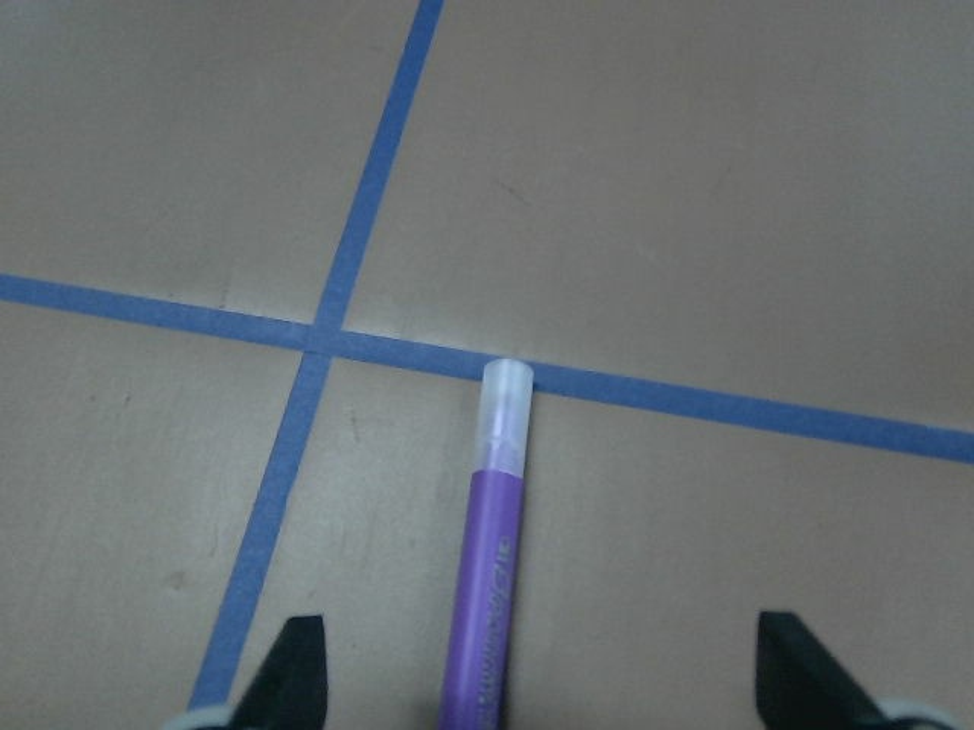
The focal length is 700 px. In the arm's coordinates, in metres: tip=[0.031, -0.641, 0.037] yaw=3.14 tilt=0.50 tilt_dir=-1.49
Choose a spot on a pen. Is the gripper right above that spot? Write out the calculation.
Pen: pixel (495, 578)
Spot straight below the gripper: (542, 628)
Error right in the picture ≈ -0.013 m
Error up in the picture ≈ 0.013 m
Picture right, in the arm's axes = (cos(yaw), sin(yaw)) = (cos(3.14), sin(3.14)) = (-1.000, 0.002)
Picture up, in the arm's axes = (-sin(yaw), cos(yaw)) = (-0.002, -1.000)
Move = error right · picture right + error up · picture up = -0.013 · (-1.000, 0.002) + 0.013 · (-0.002, -1.000) = (0.013, -0.013) m
New position = tip + move = (0.031, -0.641) + (0.013, -0.013) = (0.044, -0.654) m
Length of the move = √(0.013² + (-0.013)²) = 0.018 m
Lined up (within 0.02 m)? 0.018 < 0.02, so yes
